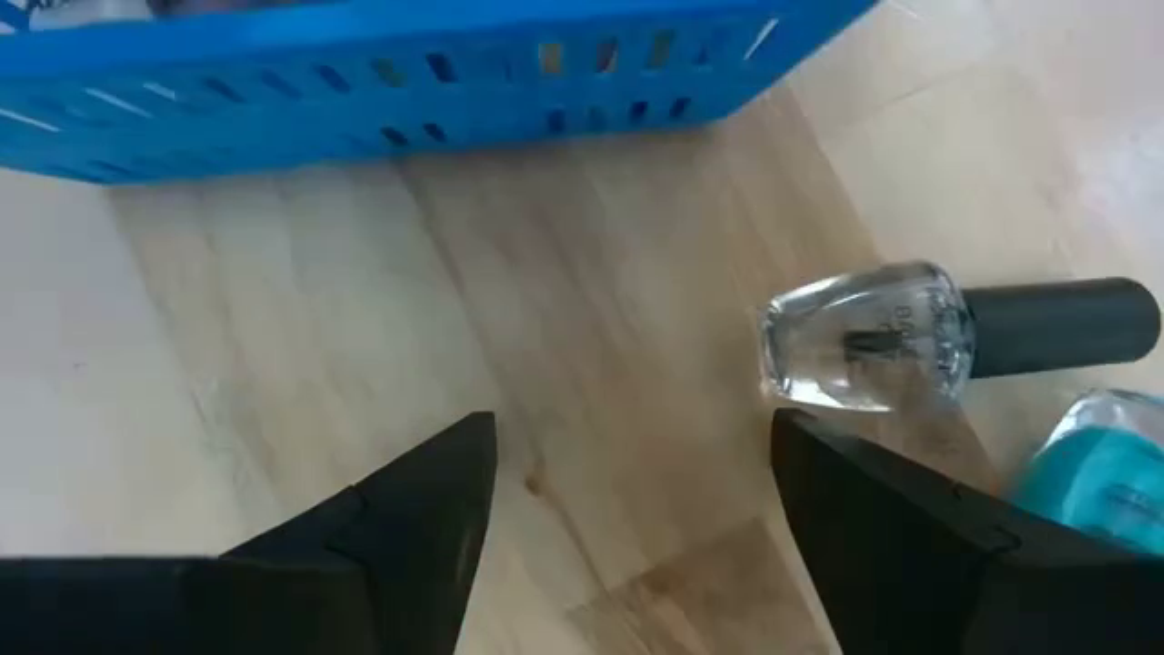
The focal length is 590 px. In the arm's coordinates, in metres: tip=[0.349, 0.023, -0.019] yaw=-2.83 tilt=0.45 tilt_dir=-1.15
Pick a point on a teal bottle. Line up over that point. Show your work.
Teal bottle: pixel (1101, 472)
Going straight down, the gripper lands at: (640, 436)
Gap right in the picture ~ 0.074 m
Gap up in the picture ~ -0.005 m
Picture right, in the arm's axes = (cos(yaw), sin(yaw)) = (cos(-2.83), sin(-2.83)) = (-0.952, -0.307)
Picture up, in the arm's axes = (-sin(yaw), cos(yaw)) = (0.307, -0.952)
Move = gap right * picture right + gap up * picture up = 0.074 * (-0.952, -0.307) + (-0.005) * (0.307, -0.952) = (-0.072, -0.018) m
Goal = tip + move = (0.349, 0.023) + (-0.072, -0.018) = (0.277, 0.005) m
Length of the move = sqrt((-0.072)**2 + (-0.018)**2) = 0.074 m
Already lined up (within 0.02 m)? 0.074 >= 0.02, so no
